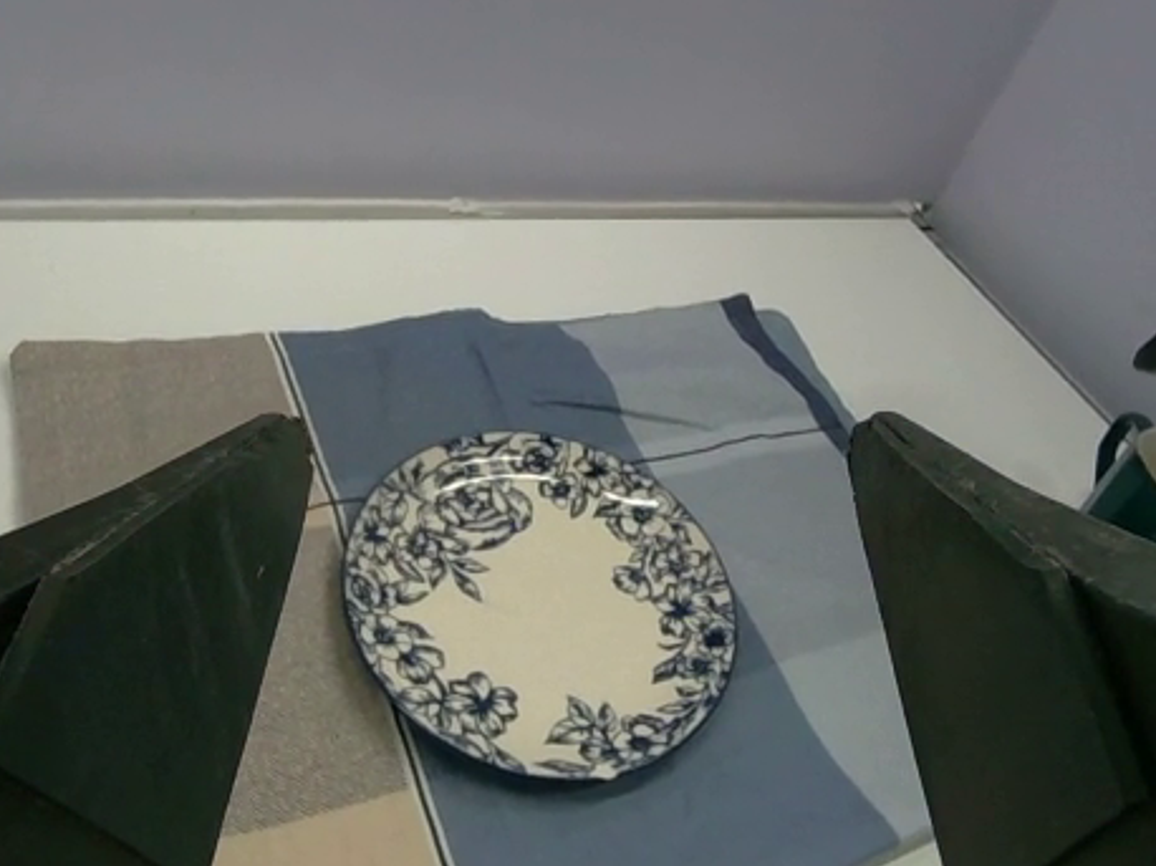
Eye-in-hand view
Q1. To get to the plate at x=541, y=602 in this view, which way must the placemat at x=793, y=791 slide, left or right?
A1. left

Q2. In the image, should the placemat at x=793, y=791 move up or down to reach the plate at x=541, y=602?
A2. up

Q3. Is a finger opening of 40 cm too small for the plate at x=541, y=602? Yes or no?
A3. no

